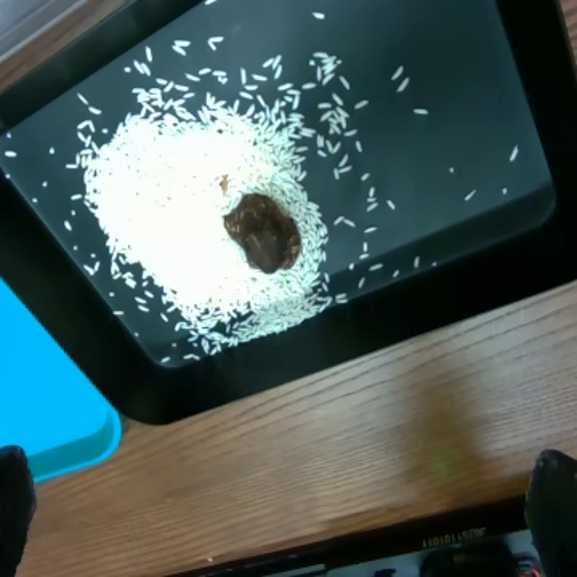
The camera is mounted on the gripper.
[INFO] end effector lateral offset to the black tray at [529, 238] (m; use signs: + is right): 0.124
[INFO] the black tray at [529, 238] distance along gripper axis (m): 0.174
